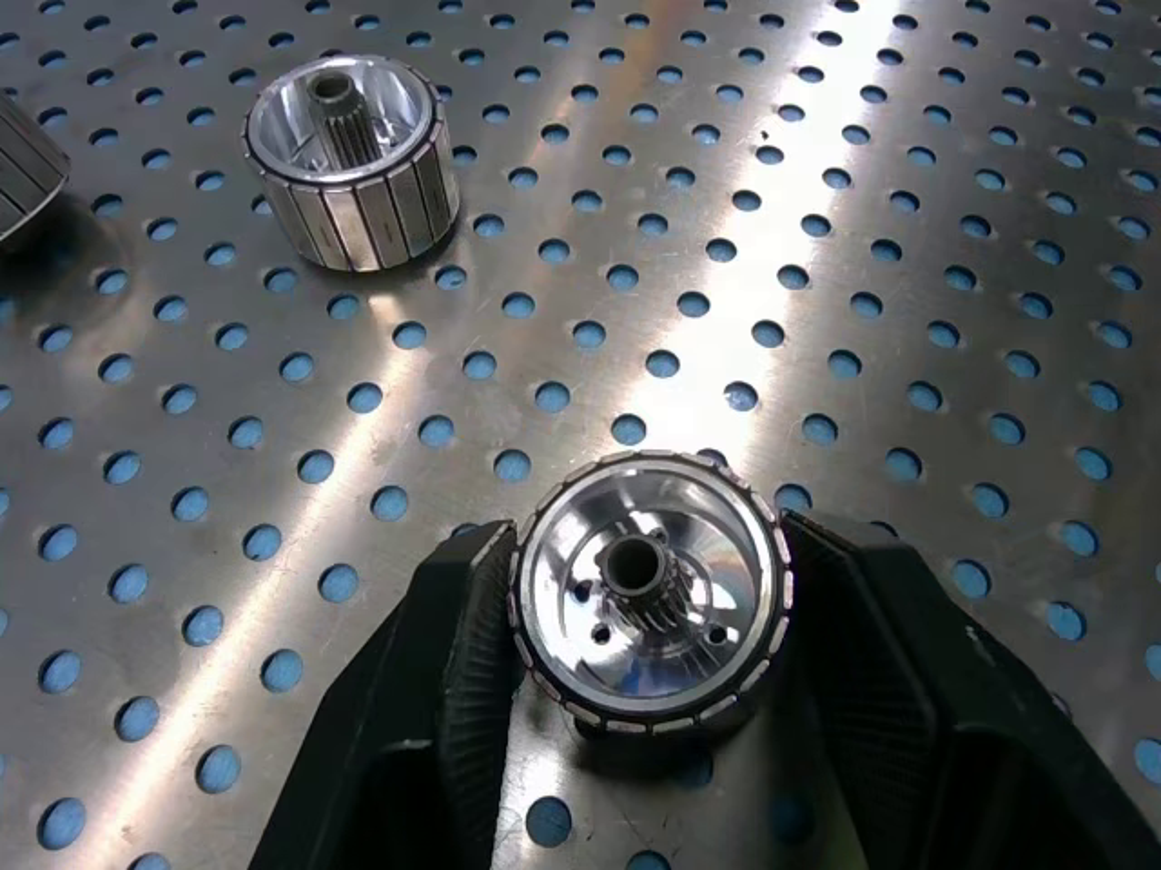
true width of the metal roller at (x=345, y=140) ... 35 millimeters
the metal roller at (x=345, y=140) camera range ... 127 millimeters
